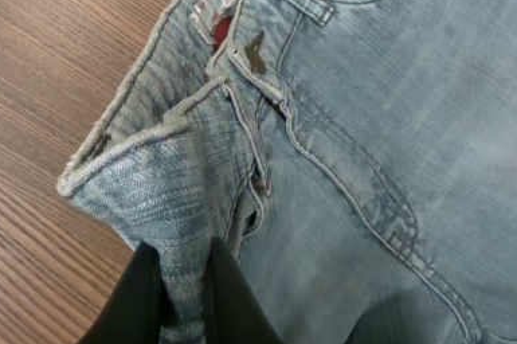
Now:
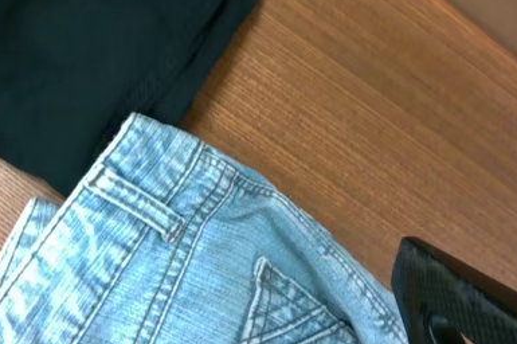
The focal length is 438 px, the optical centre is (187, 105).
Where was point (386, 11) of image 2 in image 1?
out of view
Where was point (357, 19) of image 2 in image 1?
out of view
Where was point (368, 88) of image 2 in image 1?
out of view
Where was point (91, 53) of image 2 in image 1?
out of view
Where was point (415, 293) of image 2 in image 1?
on the gripper
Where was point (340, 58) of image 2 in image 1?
out of view
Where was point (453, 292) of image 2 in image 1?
on the gripper
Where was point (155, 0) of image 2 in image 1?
out of view
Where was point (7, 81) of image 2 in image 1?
out of view
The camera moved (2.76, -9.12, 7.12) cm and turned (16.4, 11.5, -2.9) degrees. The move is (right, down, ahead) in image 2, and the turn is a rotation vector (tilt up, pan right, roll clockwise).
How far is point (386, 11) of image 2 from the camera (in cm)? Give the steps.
In image 1: out of view, so can't triangulate
Depth ≈ 31.2 cm
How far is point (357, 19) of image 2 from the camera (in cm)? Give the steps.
In image 1: out of view, so can't triangulate
Depth ≈ 30.5 cm
